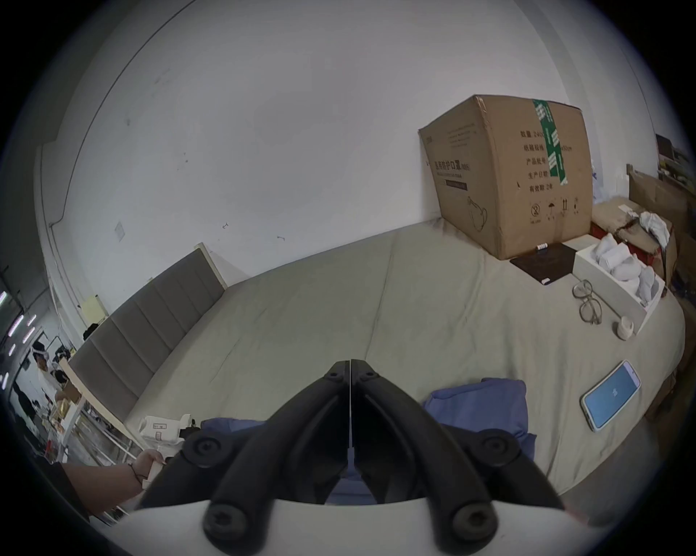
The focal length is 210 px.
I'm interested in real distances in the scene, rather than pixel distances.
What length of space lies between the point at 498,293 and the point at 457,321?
14.3cm

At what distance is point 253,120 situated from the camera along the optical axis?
850 millimetres

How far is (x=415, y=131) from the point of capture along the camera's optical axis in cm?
86.0

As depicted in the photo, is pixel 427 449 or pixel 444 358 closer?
pixel 427 449

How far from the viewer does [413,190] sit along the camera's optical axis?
1017mm

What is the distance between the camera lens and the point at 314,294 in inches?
29.94

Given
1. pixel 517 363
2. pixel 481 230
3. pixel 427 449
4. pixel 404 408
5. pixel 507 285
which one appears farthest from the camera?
pixel 481 230

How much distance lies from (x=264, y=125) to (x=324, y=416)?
1284 millimetres

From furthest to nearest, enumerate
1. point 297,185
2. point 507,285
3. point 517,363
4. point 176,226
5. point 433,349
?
point 176,226
point 297,185
point 507,285
point 433,349
point 517,363

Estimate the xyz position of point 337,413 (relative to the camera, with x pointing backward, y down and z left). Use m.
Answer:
(-0.076, 0.058, 0.004)

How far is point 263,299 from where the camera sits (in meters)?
0.893

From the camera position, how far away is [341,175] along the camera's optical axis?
1003 millimetres

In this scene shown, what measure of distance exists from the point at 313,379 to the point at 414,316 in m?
0.277

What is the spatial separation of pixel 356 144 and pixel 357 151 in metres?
0.038

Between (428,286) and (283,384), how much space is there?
46.2 cm

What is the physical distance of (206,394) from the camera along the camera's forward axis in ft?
1.473

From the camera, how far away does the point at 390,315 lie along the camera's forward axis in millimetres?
514

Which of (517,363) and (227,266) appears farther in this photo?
(227,266)

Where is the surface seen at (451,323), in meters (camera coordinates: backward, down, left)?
(-0.414, 0.100, -0.231)

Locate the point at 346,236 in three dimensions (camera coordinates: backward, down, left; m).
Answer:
(-1.165, -0.242, 0.011)

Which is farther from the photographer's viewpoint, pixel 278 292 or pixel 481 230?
pixel 278 292

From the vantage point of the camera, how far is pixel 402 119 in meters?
0.835

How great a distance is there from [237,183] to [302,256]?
0.605 meters
